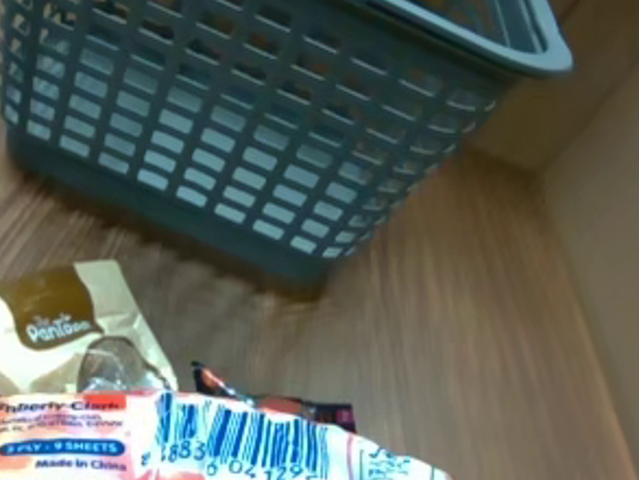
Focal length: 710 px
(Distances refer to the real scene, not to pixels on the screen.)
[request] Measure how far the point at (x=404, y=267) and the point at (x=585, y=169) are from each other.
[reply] about 34.2 centimeters
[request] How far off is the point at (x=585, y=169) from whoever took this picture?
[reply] about 97.4 centimeters
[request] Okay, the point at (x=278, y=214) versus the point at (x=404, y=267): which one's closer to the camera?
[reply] the point at (x=278, y=214)
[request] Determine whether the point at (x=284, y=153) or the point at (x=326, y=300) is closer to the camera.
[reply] the point at (x=284, y=153)
